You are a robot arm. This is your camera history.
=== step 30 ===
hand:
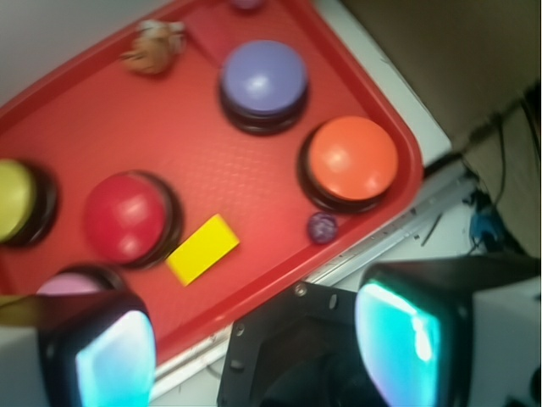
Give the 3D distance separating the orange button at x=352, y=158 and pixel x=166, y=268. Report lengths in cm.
18.6
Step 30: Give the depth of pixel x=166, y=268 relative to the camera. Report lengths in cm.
24.9
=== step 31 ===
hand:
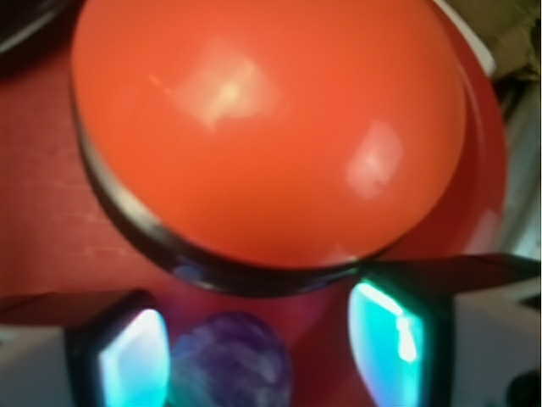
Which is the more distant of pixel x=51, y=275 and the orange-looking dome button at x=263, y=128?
pixel x=51, y=275
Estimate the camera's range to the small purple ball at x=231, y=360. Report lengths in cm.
5.4
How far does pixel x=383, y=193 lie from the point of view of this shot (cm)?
4.6
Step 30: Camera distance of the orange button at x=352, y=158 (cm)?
22.3
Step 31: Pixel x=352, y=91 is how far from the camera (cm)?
4.6
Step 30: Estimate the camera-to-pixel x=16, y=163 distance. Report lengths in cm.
24.3
